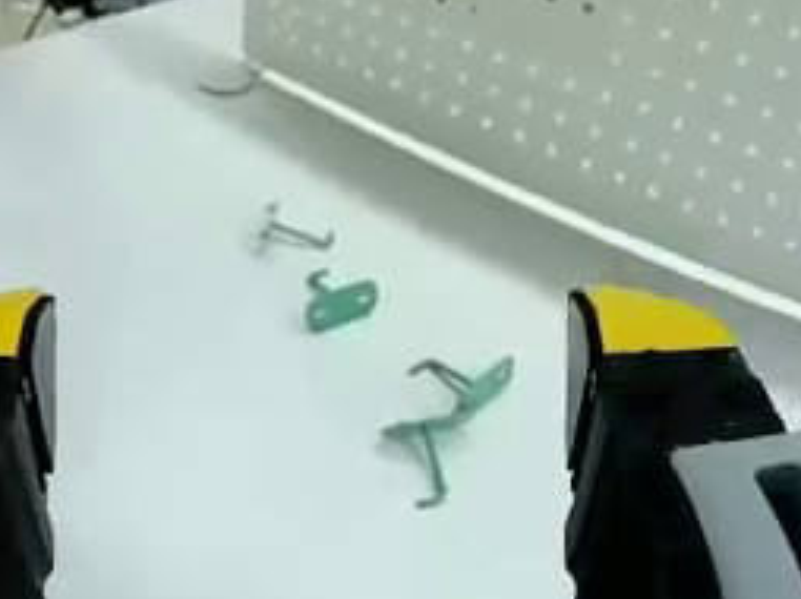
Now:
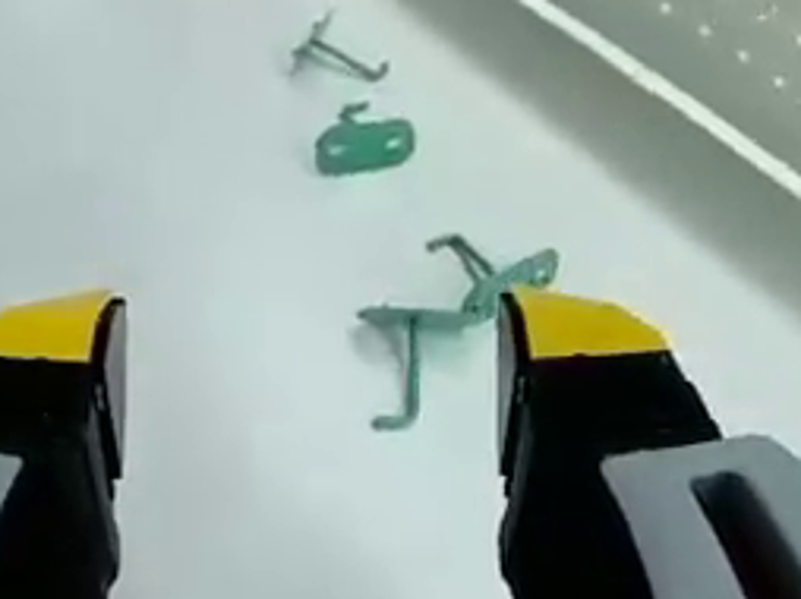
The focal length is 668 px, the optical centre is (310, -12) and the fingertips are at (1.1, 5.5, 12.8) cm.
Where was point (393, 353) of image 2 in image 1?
[413, 454]
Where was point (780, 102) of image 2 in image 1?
[658, 208]
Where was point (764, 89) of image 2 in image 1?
[643, 200]
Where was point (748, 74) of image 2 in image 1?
[627, 191]
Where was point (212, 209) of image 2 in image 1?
[229, 377]
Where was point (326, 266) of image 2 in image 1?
[337, 403]
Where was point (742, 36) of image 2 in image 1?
[616, 163]
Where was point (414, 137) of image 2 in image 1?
[377, 290]
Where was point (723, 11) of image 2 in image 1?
[598, 145]
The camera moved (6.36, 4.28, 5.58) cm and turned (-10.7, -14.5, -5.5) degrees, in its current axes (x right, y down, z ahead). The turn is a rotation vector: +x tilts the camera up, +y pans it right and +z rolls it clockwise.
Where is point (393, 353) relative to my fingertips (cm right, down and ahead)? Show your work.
Same point in image 1: (413, 454)
Lens distortion: significant, but it mostly cancels in the depth
With the camera's turn undone = (413, 454) rotated by (10.7, 14.5, 5.5) degrees = (537, 325)
Parallax in x = 537 - 393 = 144 px
Pixels from centre = 537 - 310 = 227 px
Depth = (focal length * move right - pixels from centre * move ahead) / parallax = (668 * 6.36 - 227 * 5.58) / 144 = (4248.48 - 1266.66) / 144 = 2981.82 / 144 = 20.7 cm
Right of the camera ≈ 2.9 cm
Down from the camera ≈ 12.7 cm
Offset = (right, down, depth) - fingertips = (2.9, 12.7, 20.7) - (1.1, 5.5, 12.8) = (1.8, 7.2, 7.9) cm
If I closed now, would that point be between the fingertips? no
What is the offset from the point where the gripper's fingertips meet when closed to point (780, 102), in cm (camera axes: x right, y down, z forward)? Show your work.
Same point in image 1: (658, 208)
Lens distortion: too large to triangulate
Depth ≈ 27.1 cm
Right of the camera ≈ 23.5 cm
Down from the camera ≈ 5.7 cm
Offset = (right, down, depth) - fingertips = (23.5, 5.7, 27.1) - (1.1, 5.5, 12.8) = (22.4, 0.2, 14.3) cm
If I closed now, would that point be between the fingertips? no
